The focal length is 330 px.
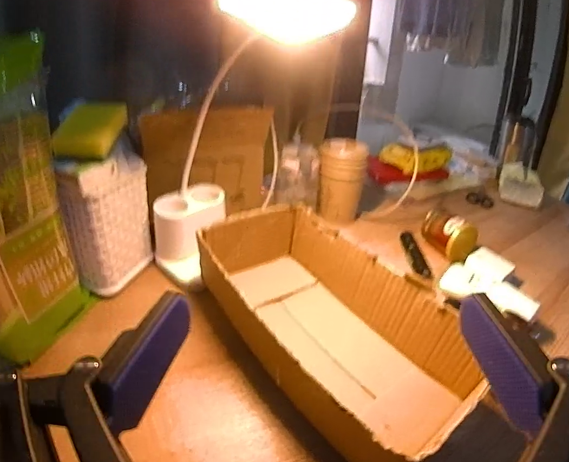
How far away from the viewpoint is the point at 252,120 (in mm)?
375

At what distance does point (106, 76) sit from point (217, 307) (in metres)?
0.346

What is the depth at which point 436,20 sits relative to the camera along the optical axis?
51.70 inches

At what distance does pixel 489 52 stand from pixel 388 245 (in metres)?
1.669

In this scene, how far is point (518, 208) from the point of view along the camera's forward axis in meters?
0.542

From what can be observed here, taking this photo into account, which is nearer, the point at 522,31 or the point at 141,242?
the point at 141,242

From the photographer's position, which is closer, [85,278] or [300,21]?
[300,21]

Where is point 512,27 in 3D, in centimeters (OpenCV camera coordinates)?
(85.1, -76.4, 85.7)

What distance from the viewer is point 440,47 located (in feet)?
4.934

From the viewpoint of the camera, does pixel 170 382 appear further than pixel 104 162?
No

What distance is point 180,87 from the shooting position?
0.415 meters

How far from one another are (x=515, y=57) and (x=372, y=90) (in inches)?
56.42

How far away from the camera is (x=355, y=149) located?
446 millimetres

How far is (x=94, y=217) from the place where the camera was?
0.272 meters

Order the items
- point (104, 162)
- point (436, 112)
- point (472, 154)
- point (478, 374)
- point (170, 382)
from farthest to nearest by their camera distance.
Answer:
point (436, 112)
point (472, 154)
point (104, 162)
point (170, 382)
point (478, 374)

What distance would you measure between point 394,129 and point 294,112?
2021 mm

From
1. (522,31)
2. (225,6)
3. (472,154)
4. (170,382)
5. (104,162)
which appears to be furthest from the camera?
(522,31)

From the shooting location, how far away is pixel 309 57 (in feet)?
1.666

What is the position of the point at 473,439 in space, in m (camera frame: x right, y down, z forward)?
(0.141, 0.169, 0.191)

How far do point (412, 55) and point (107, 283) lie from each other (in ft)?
8.439

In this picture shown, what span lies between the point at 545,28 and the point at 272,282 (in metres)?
1.529

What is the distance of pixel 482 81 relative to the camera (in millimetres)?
1857

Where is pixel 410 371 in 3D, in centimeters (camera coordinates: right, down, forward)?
(10.5, 12.4, 25.4)
